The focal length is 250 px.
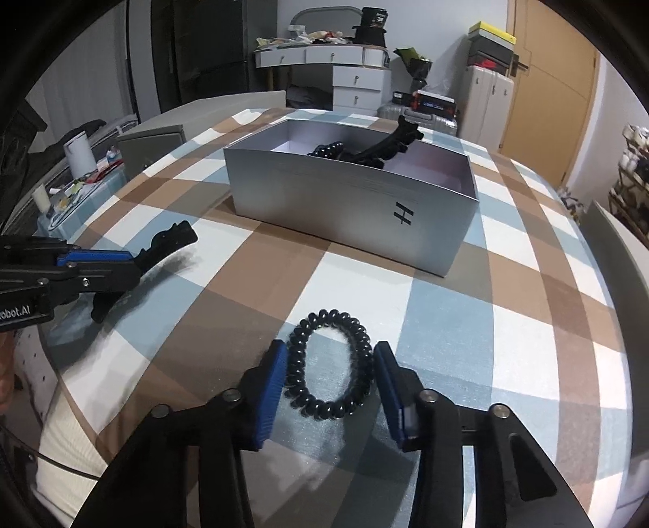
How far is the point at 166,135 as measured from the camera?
365mm

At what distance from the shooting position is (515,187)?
0.981ft

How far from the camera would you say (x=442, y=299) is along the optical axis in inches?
6.05

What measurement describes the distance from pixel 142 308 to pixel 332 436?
14.9 cm

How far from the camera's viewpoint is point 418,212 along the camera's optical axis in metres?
0.140

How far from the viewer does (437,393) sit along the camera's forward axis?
76 mm

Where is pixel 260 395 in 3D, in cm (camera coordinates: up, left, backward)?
(-3.9, 2.4, -7.7)

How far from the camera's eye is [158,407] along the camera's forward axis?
2.49 inches

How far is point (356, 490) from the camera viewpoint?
8.3 centimetres

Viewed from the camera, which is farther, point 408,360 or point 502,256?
point 502,256

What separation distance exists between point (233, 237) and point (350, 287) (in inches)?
4.04

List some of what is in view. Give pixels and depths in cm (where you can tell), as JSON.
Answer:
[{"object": "coil hair tie", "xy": [329, 363]}, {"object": "checked tablecloth", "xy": [251, 284], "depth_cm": 15.7}]

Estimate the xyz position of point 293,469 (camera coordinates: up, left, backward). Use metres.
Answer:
(-0.084, 0.017, -0.089)

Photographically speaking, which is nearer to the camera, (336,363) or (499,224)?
(336,363)

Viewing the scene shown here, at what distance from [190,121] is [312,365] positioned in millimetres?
494

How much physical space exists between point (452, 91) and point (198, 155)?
1961mm

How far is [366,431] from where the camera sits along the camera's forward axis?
0.102 meters
